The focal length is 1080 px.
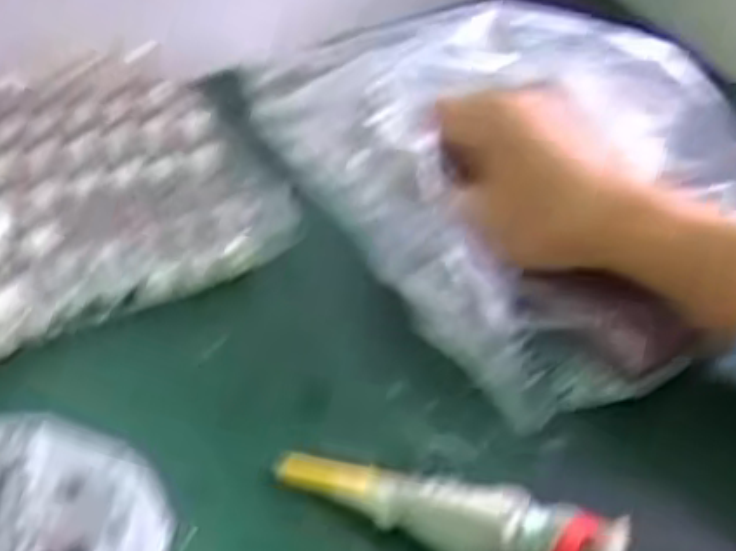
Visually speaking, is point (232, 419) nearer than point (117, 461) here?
No

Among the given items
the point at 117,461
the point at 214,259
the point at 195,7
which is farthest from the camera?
the point at 195,7

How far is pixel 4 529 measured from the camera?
0.405 m

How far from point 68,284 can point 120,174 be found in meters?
0.077

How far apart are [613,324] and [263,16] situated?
0.464 meters

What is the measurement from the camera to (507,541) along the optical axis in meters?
0.438

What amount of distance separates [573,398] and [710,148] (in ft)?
0.643

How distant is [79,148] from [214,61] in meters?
0.314

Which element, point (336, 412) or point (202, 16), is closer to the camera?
point (336, 412)

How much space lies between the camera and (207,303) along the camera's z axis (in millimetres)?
539

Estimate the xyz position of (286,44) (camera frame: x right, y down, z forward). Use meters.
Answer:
(-0.068, -0.190, 0.903)

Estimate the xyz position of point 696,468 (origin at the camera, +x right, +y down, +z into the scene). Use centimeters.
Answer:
(15.0, 8.8, 49.8)

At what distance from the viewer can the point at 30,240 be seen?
1.780ft

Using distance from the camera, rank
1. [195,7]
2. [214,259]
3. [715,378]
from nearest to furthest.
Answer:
[715,378] < [214,259] < [195,7]

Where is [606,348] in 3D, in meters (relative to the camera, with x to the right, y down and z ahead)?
(0.111, 0.035, 0.513)

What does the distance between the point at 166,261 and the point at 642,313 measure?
0.240 meters

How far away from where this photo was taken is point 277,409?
521mm

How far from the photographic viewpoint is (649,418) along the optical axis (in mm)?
504

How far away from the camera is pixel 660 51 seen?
0.566m

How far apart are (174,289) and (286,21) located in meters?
0.389

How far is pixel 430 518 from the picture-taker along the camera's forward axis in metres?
0.451

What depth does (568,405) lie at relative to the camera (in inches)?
19.99

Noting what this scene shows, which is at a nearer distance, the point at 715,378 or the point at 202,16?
the point at 715,378
